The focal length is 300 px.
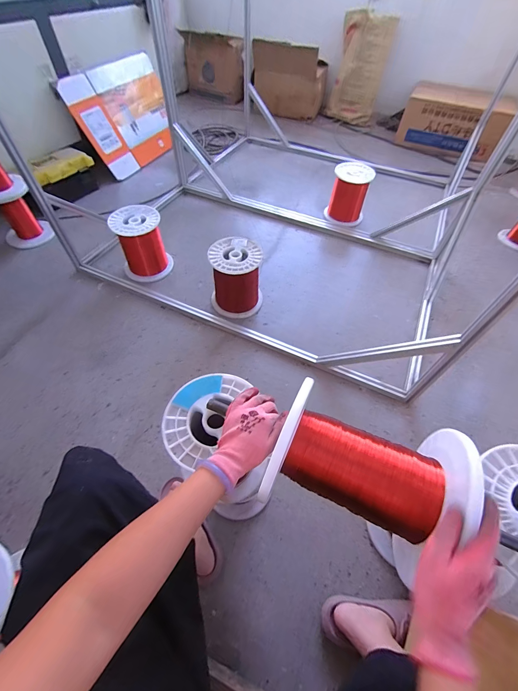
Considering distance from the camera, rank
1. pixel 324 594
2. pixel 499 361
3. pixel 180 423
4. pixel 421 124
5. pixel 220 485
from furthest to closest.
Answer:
1. pixel 421 124
2. pixel 499 361
3. pixel 324 594
4. pixel 180 423
5. pixel 220 485

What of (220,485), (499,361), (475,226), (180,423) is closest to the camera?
(220,485)

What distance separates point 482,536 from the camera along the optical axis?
31.5 cm

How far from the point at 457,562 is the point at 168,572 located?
30.9cm

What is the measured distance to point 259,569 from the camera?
72.8 cm

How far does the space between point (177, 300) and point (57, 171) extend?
36.40 inches

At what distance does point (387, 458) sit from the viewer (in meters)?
0.404

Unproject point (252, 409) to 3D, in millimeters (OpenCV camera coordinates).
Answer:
(-11, 99, 462)

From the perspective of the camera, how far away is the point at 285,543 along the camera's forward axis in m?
0.759

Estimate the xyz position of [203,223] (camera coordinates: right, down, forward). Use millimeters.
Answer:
(-297, -649, 1582)

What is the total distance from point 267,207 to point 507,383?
1373 millimetres

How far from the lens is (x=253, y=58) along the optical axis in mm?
2002

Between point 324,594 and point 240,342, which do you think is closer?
point 324,594

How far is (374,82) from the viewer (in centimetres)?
211.7

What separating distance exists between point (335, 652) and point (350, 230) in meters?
1.589

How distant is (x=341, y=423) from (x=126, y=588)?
12.60 inches

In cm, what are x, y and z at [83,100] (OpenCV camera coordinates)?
(-92.4, -129.2, 157.1)

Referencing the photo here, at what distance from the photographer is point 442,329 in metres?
1.177

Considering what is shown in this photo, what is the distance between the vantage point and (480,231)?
1.538 meters

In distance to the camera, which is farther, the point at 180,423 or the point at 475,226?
the point at 475,226

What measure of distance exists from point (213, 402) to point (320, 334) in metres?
0.772

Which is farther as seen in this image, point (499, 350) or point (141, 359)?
point (499, 350)

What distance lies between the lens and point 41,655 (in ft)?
0.754
